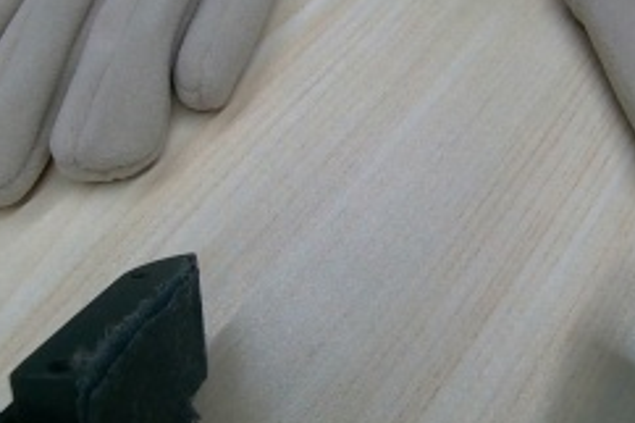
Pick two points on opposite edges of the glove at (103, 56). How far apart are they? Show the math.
Actual size ≈ 4.1 cm
Endpoints: (21, 1), (169, 101)
Size in pixels = √((169 − 21)² + (101 − 1)²) = 179 px
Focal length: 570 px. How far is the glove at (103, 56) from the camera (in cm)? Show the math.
Depth = focal length × actual size / size in pixels = 570 × 4.1 / 179 = 13.1 cm
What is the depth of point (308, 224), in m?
0.119
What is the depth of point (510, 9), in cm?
15.0
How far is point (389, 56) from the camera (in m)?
0.142
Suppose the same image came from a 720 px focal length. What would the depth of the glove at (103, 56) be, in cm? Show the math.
Depth = focal length × actual size / size in pixels = 720 × 4.1 / 179 = 16.5 cm
